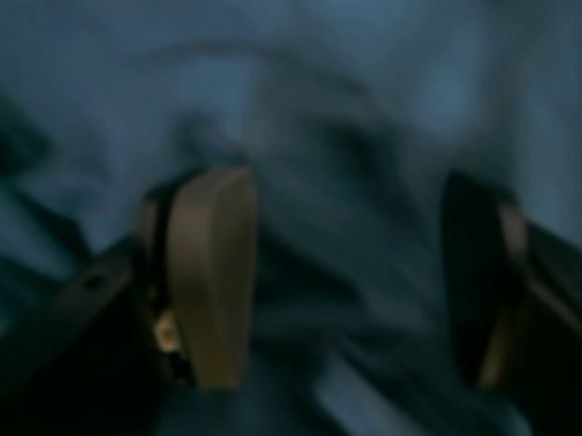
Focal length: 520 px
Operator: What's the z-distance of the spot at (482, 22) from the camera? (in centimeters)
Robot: 12.2
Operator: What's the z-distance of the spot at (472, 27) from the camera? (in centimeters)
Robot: 12.2
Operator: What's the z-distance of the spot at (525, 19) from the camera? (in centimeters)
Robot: 12.0
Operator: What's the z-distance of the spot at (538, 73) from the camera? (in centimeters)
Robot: 12.1
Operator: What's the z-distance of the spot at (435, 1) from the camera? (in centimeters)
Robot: 12.2
